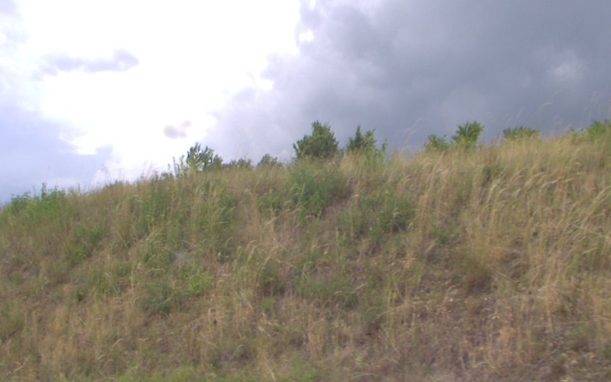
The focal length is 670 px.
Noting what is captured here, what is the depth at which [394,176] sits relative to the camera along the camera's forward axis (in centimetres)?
1002

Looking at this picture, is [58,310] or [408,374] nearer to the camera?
[408,374]

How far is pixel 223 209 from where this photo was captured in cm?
1071

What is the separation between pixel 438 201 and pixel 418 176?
1.05 m

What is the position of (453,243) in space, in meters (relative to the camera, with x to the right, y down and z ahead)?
(1.77, 0.60, 7.90)

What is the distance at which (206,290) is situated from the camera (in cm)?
891

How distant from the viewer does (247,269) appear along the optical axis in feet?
27.9

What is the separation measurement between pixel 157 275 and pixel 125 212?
2.93 meters

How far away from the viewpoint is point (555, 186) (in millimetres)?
8139

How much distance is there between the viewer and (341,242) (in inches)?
331

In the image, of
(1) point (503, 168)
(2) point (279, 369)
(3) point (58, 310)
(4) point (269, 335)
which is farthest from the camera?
(3) point (58, 310)

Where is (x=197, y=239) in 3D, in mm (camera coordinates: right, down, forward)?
(-1675, 734, 10419)

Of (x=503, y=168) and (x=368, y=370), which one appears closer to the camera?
(x=368, y=370)

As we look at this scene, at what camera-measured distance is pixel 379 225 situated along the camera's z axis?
343 inches

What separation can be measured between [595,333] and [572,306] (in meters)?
0.46

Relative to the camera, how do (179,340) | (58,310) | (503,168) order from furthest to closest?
1. (58,310)
2. (503,168)
3. (179,340)

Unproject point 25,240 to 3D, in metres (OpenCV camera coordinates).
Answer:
(-5.86, 1.02, 14.25)

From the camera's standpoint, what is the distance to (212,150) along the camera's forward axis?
214ft

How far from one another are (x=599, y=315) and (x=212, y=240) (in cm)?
567

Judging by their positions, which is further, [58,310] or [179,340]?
[58,310]

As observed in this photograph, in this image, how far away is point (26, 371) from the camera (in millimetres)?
8645

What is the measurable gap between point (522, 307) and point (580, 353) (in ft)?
2.49

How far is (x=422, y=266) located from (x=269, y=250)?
2.29m
